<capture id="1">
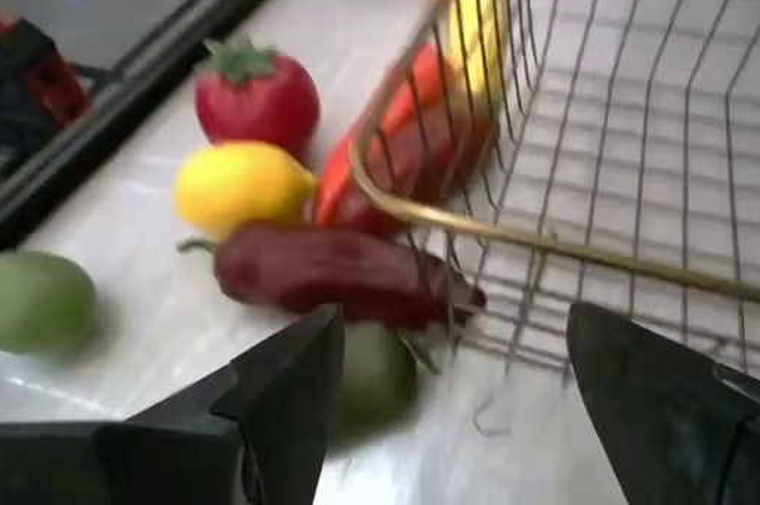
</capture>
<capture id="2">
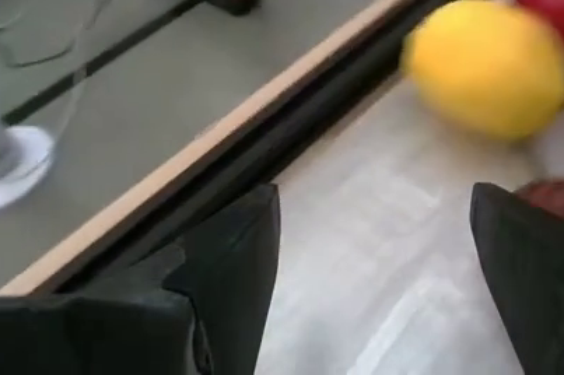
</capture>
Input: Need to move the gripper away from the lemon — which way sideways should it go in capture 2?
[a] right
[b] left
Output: [b] left
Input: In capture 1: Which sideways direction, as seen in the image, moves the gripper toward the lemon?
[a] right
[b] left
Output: [b] left
